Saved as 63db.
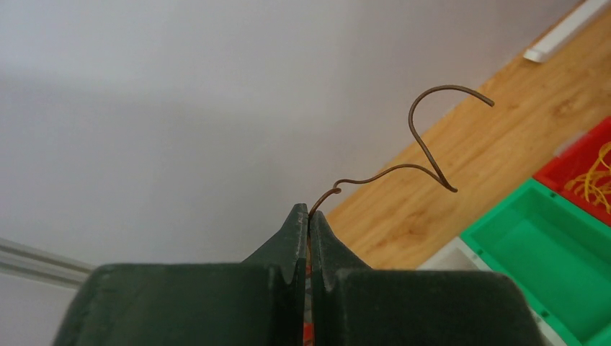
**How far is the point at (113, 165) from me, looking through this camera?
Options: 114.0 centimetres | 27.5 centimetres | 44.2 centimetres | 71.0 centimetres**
44.2 centimetres

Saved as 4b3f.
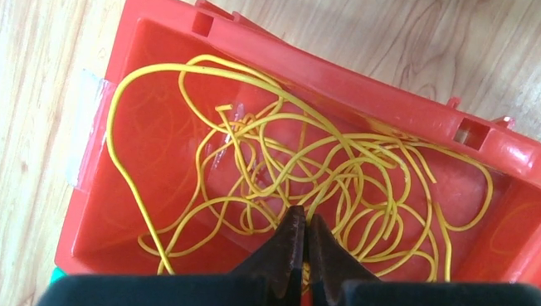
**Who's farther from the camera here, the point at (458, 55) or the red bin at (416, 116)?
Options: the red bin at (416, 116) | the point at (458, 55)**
the point at (458, 55)

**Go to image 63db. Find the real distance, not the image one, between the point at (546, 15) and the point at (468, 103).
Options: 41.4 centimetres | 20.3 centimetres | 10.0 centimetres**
20.3 centimetres

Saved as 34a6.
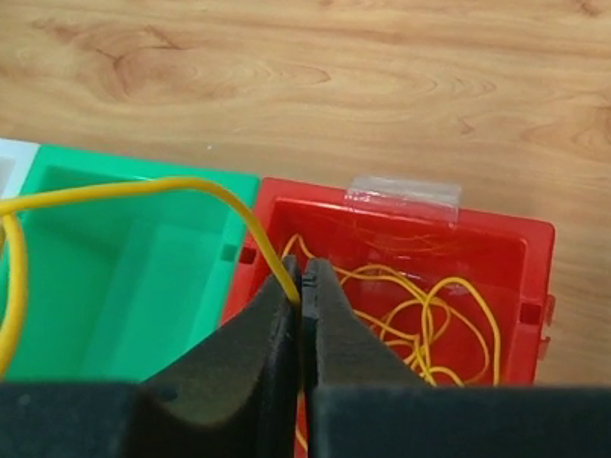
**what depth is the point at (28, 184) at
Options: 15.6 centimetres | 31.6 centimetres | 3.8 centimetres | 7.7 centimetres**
31.6 centimetres

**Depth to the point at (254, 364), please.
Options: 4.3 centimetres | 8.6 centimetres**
8.6 centimetres

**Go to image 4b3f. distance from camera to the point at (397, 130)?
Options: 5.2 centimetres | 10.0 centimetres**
10.0 centimetres

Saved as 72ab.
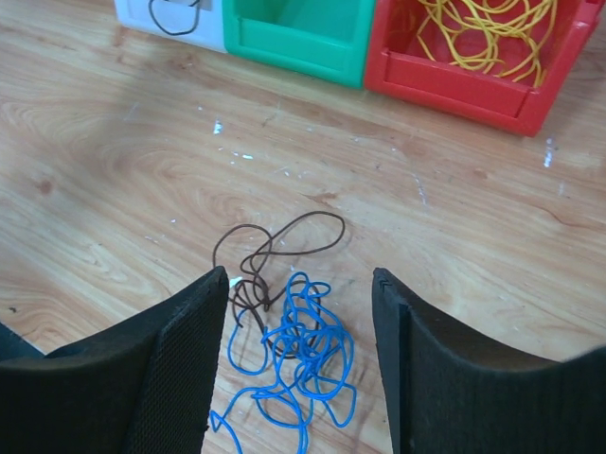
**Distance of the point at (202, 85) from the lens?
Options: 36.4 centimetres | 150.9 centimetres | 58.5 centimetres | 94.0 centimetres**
36.4 centimetres

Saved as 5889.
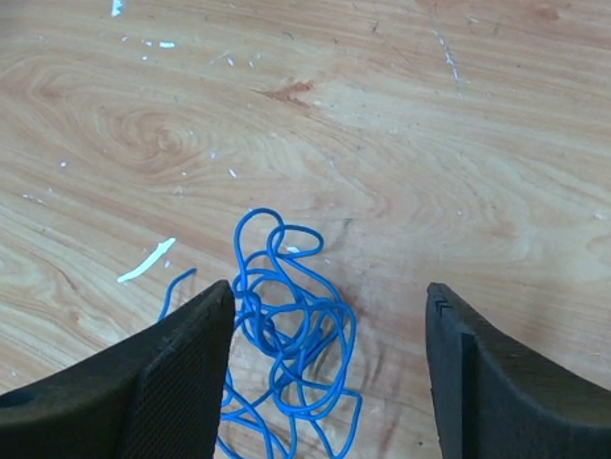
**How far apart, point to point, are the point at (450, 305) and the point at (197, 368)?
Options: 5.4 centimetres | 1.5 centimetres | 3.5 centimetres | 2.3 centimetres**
5.4 centimetres

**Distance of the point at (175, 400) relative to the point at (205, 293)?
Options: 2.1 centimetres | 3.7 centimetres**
3.7 centimetres

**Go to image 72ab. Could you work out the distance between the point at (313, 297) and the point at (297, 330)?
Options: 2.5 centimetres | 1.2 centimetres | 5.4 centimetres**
2.5 centimetres

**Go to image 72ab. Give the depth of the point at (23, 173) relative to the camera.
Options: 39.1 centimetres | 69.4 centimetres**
39.1 centimetres

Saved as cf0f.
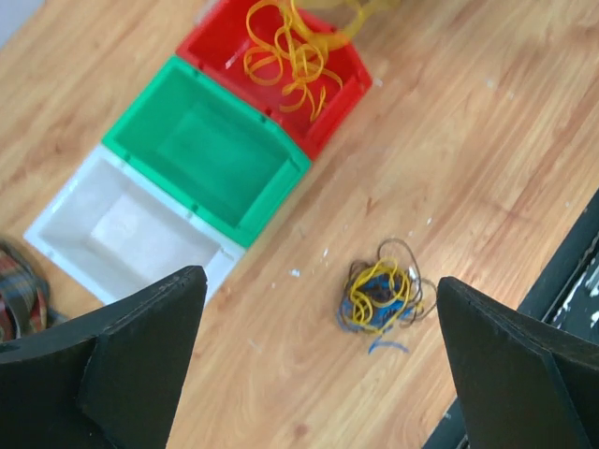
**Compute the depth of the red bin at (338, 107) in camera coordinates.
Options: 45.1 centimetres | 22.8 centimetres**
45.1 centimetres

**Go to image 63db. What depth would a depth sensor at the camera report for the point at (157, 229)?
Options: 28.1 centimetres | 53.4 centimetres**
53.4 centimetres

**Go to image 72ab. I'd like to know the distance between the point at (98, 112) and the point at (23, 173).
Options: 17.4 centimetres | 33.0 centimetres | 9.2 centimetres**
9.2 centimetres

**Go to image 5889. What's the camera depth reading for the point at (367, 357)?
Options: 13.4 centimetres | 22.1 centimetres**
22.1 centimetres

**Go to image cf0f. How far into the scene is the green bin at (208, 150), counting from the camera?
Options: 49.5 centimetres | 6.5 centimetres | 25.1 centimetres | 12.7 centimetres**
49.5 centimetres

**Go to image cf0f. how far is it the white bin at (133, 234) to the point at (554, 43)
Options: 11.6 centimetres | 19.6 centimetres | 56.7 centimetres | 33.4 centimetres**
56.7 centimetres

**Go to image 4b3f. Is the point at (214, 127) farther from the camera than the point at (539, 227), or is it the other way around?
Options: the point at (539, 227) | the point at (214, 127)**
the point at (214, 127)

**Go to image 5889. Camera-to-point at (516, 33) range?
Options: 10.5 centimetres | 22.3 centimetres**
22.3 centimetres

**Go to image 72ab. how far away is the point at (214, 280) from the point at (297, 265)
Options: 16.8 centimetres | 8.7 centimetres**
16.8 centimetres

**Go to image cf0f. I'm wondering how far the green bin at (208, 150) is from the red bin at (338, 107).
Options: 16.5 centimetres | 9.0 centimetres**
16.5 centimetres

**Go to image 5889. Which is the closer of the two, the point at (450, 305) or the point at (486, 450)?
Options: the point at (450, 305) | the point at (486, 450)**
the point at (486, 450)

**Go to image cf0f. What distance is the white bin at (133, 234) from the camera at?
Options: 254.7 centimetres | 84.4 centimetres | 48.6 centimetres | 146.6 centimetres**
48.6 centimetres

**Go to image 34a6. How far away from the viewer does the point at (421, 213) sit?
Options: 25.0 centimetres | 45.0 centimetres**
25.0 centimetres

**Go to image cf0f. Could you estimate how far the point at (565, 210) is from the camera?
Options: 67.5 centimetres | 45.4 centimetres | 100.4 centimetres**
45.4 centimetres

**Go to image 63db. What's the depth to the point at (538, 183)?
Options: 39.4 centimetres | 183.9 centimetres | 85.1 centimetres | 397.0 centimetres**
39.4 centimetres

